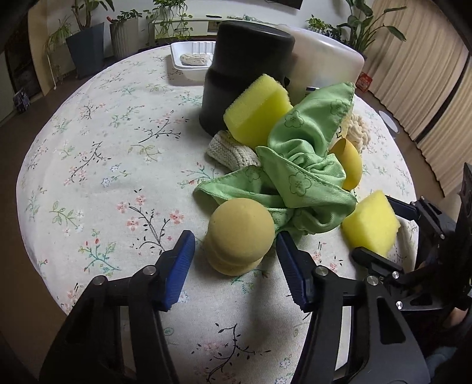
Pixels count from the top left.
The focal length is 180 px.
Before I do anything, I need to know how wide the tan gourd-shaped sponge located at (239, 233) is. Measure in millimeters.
Approximately 32mm.

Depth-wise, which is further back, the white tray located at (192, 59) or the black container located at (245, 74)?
The white tray.

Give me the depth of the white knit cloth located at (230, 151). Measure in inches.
Approximately 5.8in.

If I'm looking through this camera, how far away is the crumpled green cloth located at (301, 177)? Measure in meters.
Approximately 0.101m.

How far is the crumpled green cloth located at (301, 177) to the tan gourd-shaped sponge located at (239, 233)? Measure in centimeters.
Approximately 5.0cm.

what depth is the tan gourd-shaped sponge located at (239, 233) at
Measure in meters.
Approximately 0.080m.

